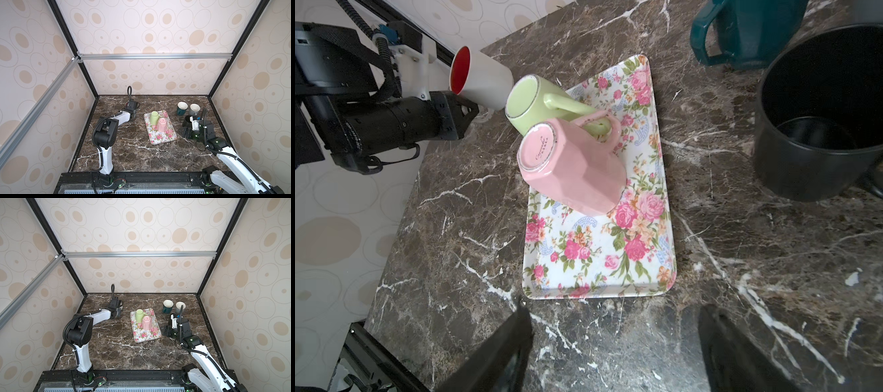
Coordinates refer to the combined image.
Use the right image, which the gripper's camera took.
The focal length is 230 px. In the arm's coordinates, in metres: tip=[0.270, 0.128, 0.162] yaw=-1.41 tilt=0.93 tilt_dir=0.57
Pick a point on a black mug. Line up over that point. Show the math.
Black mug: at (839, 129)
Where the gripper would land: (690, 297)
Error right in the image ≈ 0.140 m
Error up in the image ≈ 0.129 m
Image right, in the arm's axes = (cos(yaw), sin(yaw)) = (cos(-1.41), sin(-1.41)) = (0.160, -0.987)
Image up, in the arm's axes = (-sin(yaw), cos(yaw)) = (0.987, 0.160)
Move = error right × image right + error up × image up = 0.140 × (0.160, -0.987) + 0.129 × (0.987, 0.160) = (0.150, -0.118) m
Goal = tip + move = (0.270, 0.128) + (0.150, -0.118) = (0.420, 0.010) m
Distance to move = √(0.150² + (-0.118)²) = 0.191 m
Lined up before the move (within 0.02 m)? 0.191 ≥ 0.02, so no
